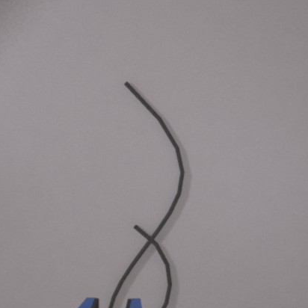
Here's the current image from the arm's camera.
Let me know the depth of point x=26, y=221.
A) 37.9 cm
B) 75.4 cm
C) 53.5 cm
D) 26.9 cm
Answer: A)
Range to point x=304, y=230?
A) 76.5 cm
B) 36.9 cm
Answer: B)
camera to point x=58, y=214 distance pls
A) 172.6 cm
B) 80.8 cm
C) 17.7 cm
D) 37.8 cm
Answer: D)
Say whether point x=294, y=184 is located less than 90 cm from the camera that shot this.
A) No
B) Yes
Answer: B)
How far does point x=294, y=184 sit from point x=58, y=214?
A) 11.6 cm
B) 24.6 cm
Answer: B)
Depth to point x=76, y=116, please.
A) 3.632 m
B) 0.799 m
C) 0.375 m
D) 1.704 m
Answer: C)
